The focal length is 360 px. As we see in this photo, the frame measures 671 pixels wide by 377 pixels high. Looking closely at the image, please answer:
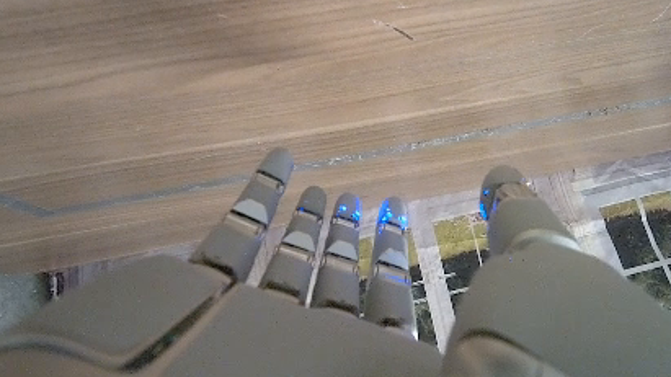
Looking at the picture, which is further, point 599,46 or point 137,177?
point 137,177

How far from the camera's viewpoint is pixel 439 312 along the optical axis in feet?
1.953

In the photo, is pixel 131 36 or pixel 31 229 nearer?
pixel 131 36

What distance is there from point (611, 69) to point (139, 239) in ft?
2.180

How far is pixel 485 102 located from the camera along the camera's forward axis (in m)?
0.370

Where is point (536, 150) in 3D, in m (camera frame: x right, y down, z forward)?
(0.307, -0.052, 0.530)

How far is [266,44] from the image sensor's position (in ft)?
0.801

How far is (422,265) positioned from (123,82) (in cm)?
50.4

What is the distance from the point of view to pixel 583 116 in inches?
17.65

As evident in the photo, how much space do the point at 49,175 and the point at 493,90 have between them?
421mm

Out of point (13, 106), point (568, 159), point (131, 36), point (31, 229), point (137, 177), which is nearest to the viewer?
point (131, 36)

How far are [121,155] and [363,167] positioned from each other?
0.262 metres

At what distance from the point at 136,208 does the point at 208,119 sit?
22.5 cm

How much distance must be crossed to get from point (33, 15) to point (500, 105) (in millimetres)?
373

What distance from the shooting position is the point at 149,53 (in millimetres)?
235

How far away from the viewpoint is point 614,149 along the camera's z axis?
0.599 meters

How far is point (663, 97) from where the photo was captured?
1.428 ft

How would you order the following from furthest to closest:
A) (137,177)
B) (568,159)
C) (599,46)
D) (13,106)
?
(568,159) > (137,177) > (599,46) > (13,106)

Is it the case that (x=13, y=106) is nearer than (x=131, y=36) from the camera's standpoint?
No

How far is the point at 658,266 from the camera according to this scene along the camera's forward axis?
23.60 inches

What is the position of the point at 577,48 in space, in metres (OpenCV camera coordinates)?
(0.210, -0.112, 0.306)

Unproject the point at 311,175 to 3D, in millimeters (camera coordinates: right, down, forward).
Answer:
(-29, -14, 467)

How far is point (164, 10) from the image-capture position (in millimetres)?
209
